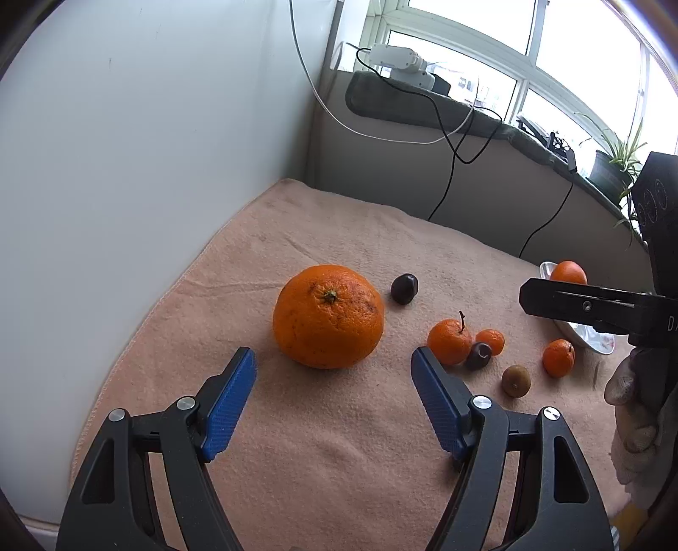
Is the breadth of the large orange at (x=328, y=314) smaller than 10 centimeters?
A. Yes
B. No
A

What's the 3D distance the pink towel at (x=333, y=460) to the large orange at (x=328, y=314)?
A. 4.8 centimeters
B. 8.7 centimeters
B

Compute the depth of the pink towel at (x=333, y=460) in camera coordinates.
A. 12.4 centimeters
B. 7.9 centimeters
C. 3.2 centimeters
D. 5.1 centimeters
A

